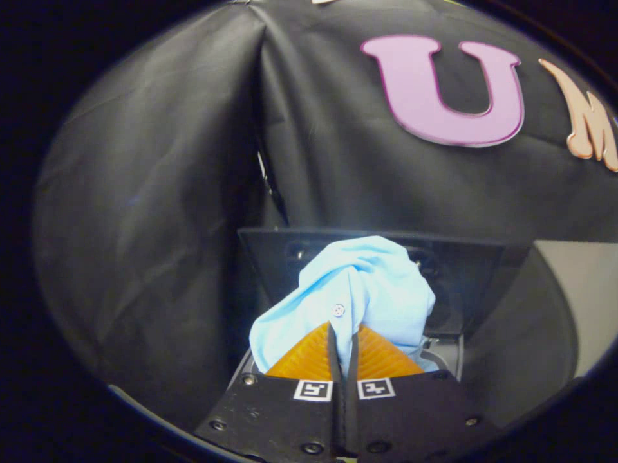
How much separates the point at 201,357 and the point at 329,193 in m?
0.441

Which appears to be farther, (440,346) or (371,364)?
(440,346)

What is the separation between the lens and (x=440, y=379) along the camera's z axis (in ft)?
0.166

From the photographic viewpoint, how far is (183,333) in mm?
277

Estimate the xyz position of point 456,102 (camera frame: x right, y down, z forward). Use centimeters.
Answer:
(21.9, -24.8, 21.3)

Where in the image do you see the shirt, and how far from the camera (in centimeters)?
[354,289], 13.1 centimeters

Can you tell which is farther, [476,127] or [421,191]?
[421,191]

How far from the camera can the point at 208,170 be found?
1.027 ft

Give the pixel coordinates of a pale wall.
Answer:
(599, 289)

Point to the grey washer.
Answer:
(445, 357)

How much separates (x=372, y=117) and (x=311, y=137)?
11.5 cm

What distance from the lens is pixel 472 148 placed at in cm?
25.0

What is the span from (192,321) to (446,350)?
0.444m

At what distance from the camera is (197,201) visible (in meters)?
0.309

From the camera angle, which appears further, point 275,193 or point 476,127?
point 275,193

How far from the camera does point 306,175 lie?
15.15 inches

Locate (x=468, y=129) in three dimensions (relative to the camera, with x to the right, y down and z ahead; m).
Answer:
(0.249, -0.202, 0.232)

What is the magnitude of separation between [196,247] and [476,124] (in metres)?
0.522

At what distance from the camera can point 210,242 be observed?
34.5cm

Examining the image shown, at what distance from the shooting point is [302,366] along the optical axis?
81mm
